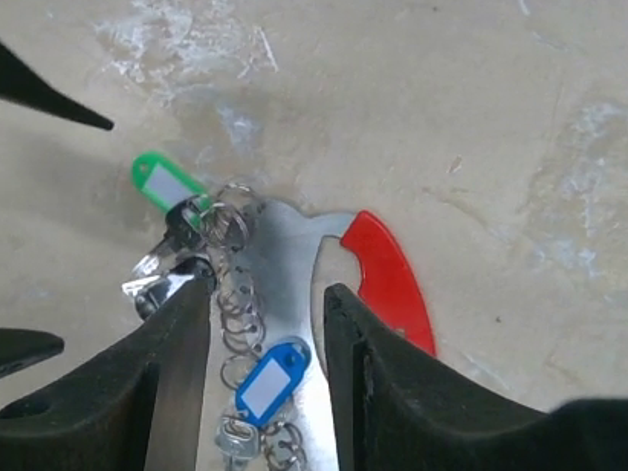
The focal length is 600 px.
Question: The surface at [466, 133] from the surface at [110, 461], distance, in cm? Reply in plain English.
Answer: Taking depth into account, the surface at [466, 133] and the surface at [110, 461] are 24.1 centimetres apart.

Question: Work out which of the surface at [466, 133] and the surface at [110, 461] is closer to the camera. Reply in plain English.
Answer: In the comparison between the surface at [466, 133] and the surface at [110, 461], the closer to the camera is the surface at [110, 461].

Question: The surface at [552, 387] — depth, in cm? Reply in plain English.
Answer: Measured from the camera, the surface at [552, 387] is 27.9 centimetres away.

